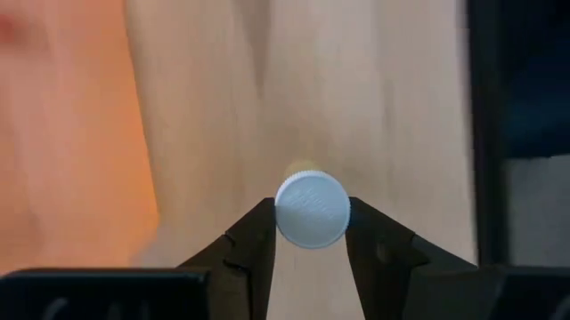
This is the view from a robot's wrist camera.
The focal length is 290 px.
Prompt: Does the surface at (58,100) sit beyond the 35 cm mark from the camera?
A. No
B. Yes
Response: A. No

Prompt: Does the surface at (152,32) sit beyond the 10 cm mark from the camera?
A. Yes
B. No
Response: A. Yes

Prompt: Does the surface at (16,140) sit beyond the 30 cm mark from the camera?
A. Yes
B. No
Response: B. No

Prompt: Does the surface at (382,253) sit beyond the 4 cm mark from the camera?
A. Yes
B. No
Response: A. Yes

Prompt: Does the surface at (344,176) sit beyond the 8 cm mark from the camera?
A. Yes
B. No
Response: A. Yes

Prompt: Does the surface at (338,80) sit beyond the 30 cm mark from the camera?
A. No
B. Yes
Response: A. No

Prompt: How far is the surface at (211,156) from me, looking through this camera?
A. 17.7 cm
B. 3.9 cm
C. 8.3 cm
Response: A. 17.7 cm

Prompt: Length of the straight line joining the surface at (338,80) and the surface at (344,176)?
A. 3.4 cm
B. 5.9 cm
Response: B. 5.9 cm

